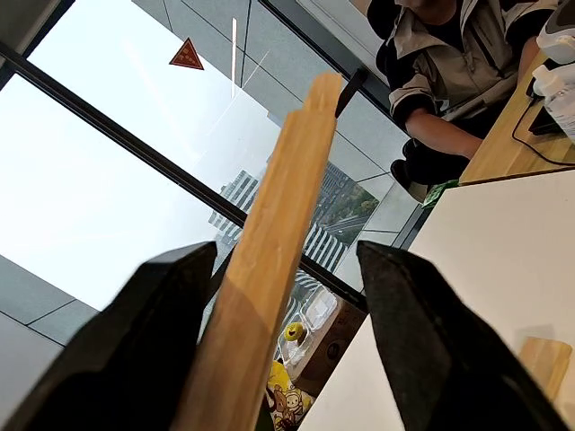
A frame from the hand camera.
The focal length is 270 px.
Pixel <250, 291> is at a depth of 3.2 in.
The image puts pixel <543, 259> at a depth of 13.0 in.
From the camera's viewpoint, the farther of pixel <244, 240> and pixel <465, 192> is pixel <465, 192>.
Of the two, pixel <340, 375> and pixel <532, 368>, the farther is pixel <340, 375>.
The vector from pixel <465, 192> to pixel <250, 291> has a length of 22.2 in.
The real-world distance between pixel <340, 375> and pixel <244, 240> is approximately 19.9 in.
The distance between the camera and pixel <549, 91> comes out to 13.4 in.
